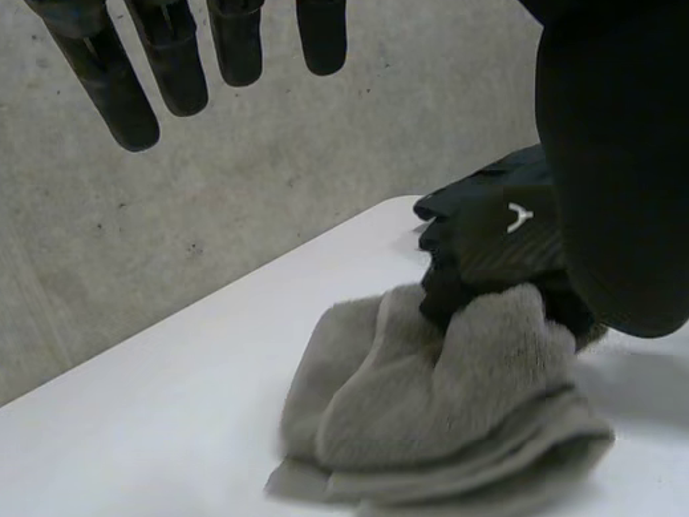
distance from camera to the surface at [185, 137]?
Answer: 29 in
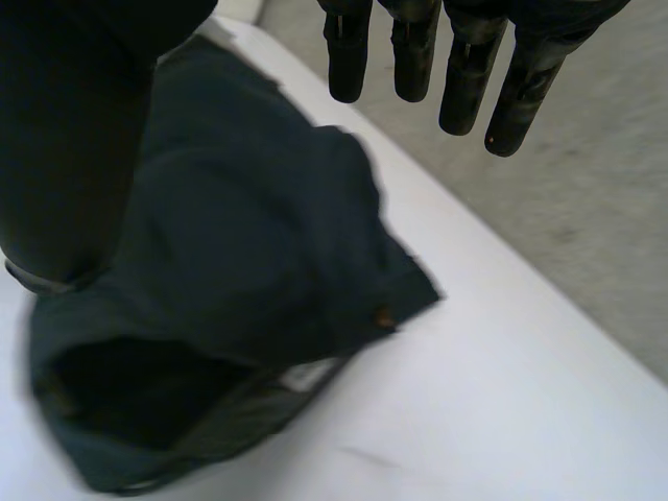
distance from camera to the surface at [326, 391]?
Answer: 11 in
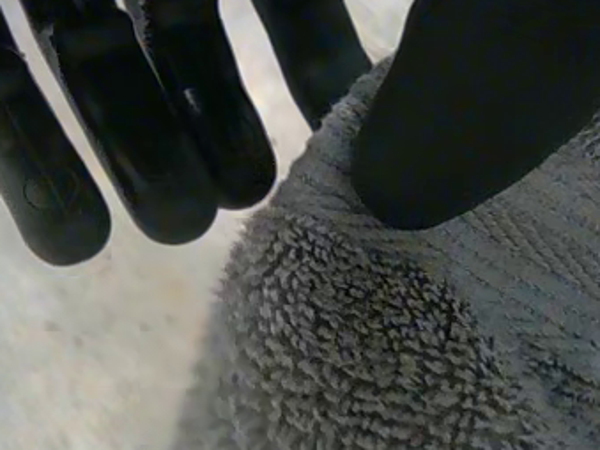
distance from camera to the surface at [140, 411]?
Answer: 26 in
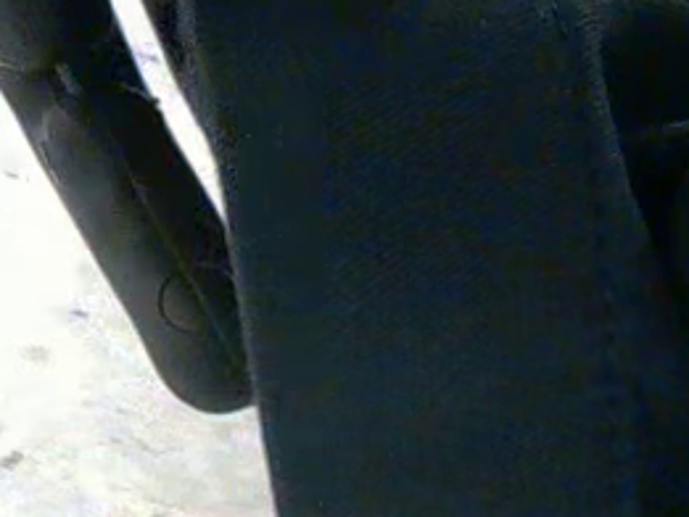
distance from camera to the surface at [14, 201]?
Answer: 25 in
